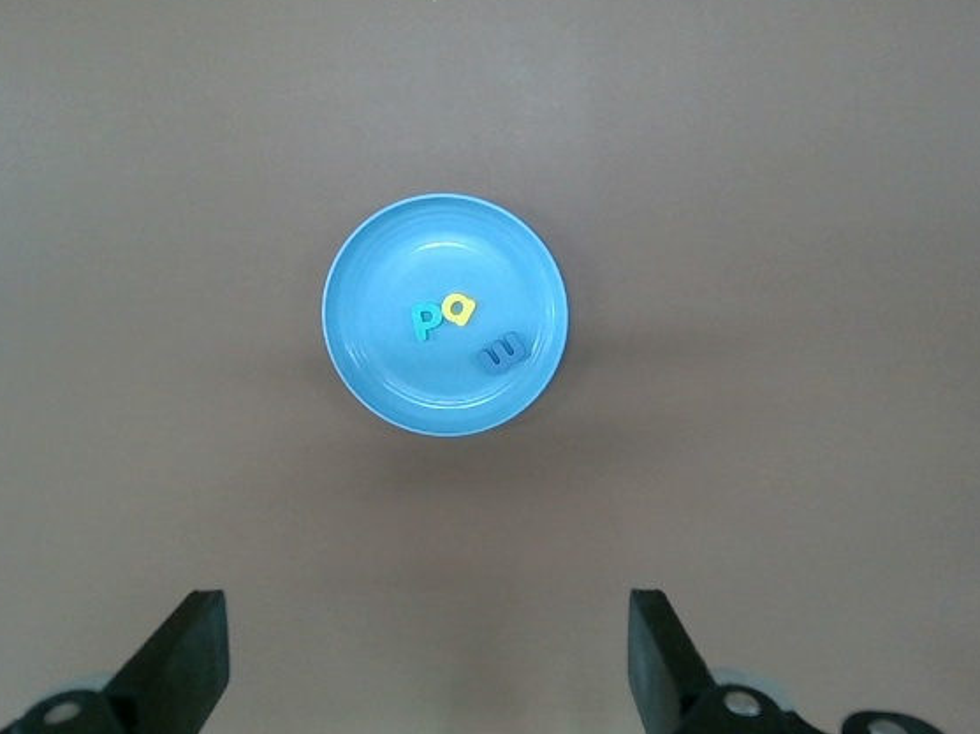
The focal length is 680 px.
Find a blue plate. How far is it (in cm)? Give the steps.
Location: (446, 314)
Edges: (322, 315), (567, 315)
Apparent span = 567 - 322 = 245 px
Real span ~ 19.7 cm
Depth = focal length * real span / apparent span = 680 * 19.7 / 245 = 54.7 cm
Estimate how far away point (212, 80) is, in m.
0.54
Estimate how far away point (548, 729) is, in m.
0.65
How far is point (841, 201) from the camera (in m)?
0.54
